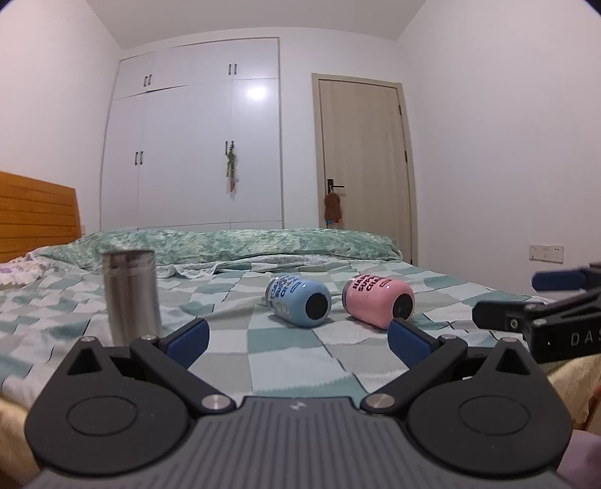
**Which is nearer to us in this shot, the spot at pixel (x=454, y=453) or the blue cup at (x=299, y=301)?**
spot at pixel (x=454, y=453)

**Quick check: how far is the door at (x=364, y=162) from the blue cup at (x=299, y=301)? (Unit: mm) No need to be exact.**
2140

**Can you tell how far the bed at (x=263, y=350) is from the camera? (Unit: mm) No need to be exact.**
346

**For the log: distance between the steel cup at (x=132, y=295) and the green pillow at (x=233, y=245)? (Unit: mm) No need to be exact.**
885

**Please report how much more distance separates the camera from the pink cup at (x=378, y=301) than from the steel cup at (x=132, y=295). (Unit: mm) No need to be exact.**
164

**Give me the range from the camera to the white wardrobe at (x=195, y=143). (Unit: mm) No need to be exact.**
2140

